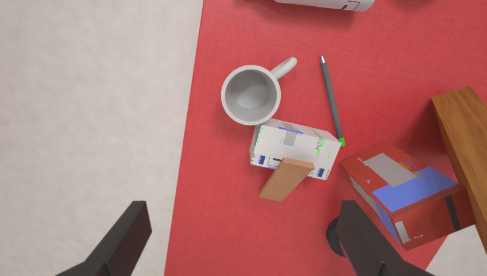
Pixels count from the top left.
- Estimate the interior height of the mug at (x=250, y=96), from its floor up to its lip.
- 61 millimetres
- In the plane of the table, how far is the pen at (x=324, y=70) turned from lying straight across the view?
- 70°
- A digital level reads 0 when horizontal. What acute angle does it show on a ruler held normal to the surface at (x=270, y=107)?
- 3°
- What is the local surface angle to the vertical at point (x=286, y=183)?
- 55°
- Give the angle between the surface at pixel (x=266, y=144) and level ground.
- 0°
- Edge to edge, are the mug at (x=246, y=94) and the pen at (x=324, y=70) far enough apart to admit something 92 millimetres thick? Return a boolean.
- False
